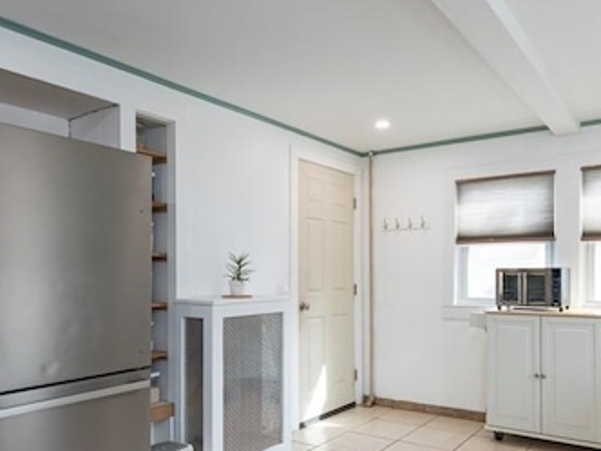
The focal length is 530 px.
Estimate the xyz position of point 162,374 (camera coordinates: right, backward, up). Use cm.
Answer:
(-82, -317, -90)

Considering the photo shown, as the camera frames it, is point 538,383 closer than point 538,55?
No

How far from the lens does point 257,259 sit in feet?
12.4

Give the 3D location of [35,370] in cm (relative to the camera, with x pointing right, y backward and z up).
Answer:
(-109, -222, -61)

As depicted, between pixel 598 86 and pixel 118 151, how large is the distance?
273 centimetres

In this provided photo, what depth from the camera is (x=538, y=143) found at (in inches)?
159

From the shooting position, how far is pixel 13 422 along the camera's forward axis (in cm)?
213

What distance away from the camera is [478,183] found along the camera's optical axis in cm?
433

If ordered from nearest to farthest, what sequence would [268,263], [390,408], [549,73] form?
[549,73] → [268,263] → [390,408]

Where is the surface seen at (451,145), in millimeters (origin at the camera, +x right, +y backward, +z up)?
(1280, -4466, 650)

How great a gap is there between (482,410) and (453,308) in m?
0.86

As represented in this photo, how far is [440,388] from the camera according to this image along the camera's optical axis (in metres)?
4.31

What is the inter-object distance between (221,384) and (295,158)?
6.40 feet

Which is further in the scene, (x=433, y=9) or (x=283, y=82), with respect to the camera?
(x=283, y=82)

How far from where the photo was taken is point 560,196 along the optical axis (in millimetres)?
3884

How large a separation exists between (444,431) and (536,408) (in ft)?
2.45

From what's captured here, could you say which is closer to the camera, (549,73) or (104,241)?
(104,241)

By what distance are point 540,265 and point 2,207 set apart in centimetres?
354

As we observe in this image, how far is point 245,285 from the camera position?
3.62 meters

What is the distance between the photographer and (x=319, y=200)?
445 cm

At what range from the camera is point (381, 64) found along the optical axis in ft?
9.73

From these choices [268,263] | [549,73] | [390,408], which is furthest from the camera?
[390,408]

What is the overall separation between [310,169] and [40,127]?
196cm
